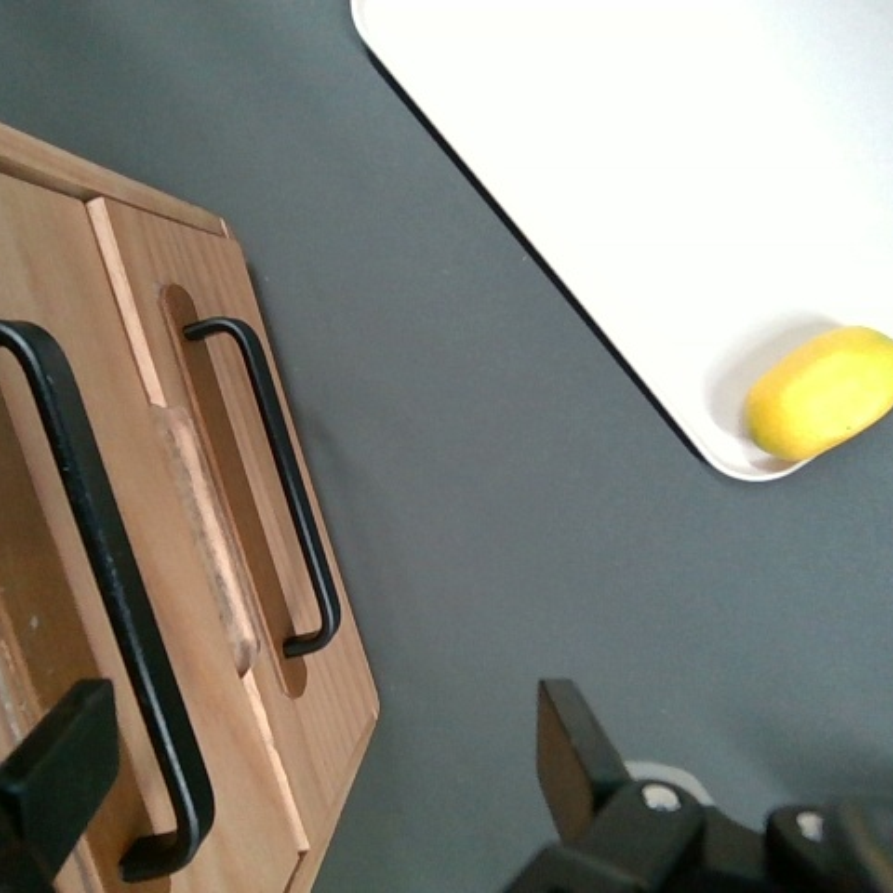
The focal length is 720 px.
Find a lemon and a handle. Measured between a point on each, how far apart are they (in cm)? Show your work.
Lemon: at (841, 380), depth ≈ 35.6 cm
Handle: at (159, 854), depth ≈ 20.6 cm
Difference in the image plane ≈ 33.5 cm
Depth difference = 35.6 - 20.6 = 15.0 cm
Distance = √(difference in the image plane² + depth difference²) = √(33.5² + 15.0²) = 36.7 cm
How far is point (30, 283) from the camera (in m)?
0.253
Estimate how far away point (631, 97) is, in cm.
39.8
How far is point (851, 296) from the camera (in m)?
0.389
